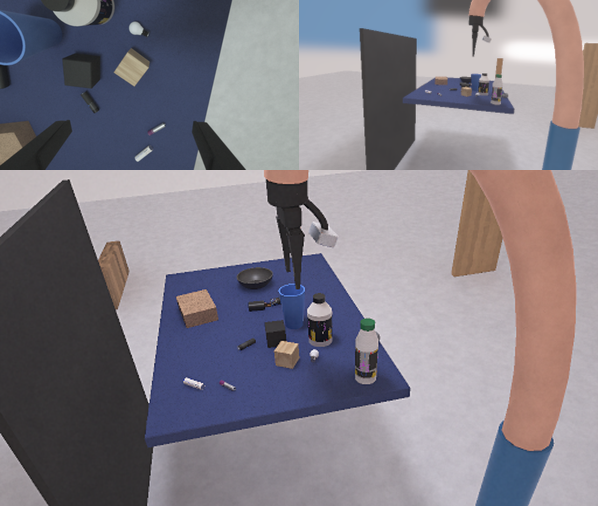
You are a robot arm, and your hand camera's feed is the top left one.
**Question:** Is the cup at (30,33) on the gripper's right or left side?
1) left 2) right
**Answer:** 1) left

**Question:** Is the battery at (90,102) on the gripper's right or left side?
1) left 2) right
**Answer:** 1) left

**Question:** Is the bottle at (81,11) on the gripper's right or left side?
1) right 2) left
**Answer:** 2) left

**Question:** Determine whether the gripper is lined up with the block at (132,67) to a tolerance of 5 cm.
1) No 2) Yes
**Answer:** 2) Yes

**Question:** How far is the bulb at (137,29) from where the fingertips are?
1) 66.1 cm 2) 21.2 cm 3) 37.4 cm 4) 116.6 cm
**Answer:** 2) 21.2 cm

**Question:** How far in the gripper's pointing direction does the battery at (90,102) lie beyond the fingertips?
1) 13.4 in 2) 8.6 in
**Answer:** 2) 8.6 in

